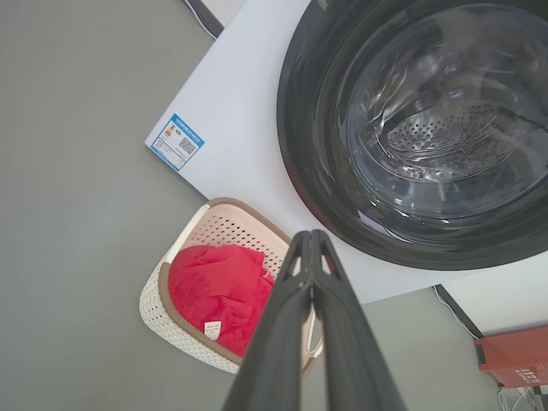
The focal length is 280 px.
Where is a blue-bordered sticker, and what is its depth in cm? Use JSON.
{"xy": [177, 143], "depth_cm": 55.2}
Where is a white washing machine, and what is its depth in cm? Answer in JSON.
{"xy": [443, 127], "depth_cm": 43.8}
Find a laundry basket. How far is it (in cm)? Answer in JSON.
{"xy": [225, 224], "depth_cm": 55.0}
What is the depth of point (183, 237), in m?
0.39
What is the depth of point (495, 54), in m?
0.35
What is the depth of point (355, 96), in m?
0.42
